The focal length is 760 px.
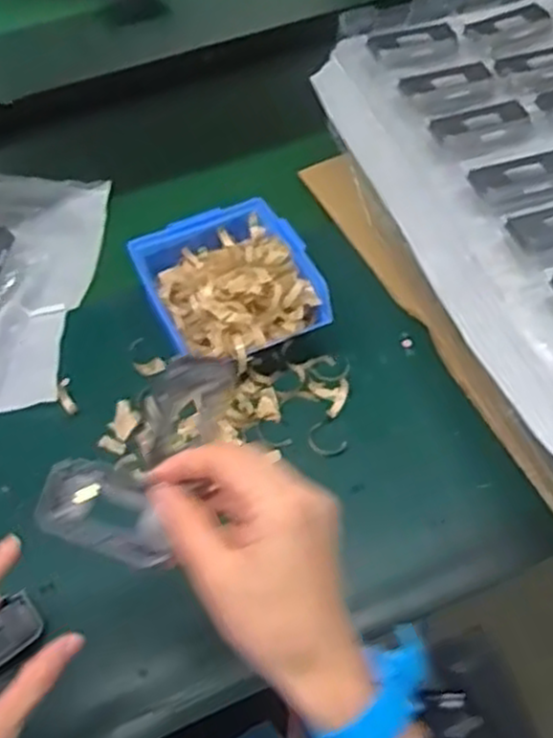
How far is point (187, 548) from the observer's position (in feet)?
1.210

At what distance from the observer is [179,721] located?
457 millimetres

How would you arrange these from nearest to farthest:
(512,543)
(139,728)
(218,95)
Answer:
(139,728), (512,543), (218,95)

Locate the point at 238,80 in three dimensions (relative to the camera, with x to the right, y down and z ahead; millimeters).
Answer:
(-45, -342, 914)

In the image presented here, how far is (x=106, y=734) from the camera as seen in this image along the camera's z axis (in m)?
0.449

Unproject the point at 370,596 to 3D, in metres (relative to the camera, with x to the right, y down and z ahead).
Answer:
(0.062, 0.151, 0.503)

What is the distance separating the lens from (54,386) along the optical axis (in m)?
0.596

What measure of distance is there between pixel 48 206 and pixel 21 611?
397 millimetres

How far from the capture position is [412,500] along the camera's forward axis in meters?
0.545

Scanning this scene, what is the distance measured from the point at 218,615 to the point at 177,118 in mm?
674

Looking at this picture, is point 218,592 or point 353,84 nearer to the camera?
point 218,592

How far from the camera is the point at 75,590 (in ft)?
1.672

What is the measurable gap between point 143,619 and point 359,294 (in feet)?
1.057

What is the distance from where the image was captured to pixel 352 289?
0.664m

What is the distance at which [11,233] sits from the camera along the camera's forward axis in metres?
0.706

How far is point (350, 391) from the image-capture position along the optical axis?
60.1cm

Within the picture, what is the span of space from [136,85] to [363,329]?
0.462 metres

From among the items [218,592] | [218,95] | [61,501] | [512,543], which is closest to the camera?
[218,592]

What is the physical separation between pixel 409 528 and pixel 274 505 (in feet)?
0.685

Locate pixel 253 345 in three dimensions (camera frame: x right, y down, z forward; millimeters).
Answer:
(-18, -18, 576)

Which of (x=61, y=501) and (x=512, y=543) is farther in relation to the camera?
(x=512, y=543)

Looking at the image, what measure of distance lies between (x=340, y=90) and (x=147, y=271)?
23.9 centimetres

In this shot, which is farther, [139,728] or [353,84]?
[353,84]
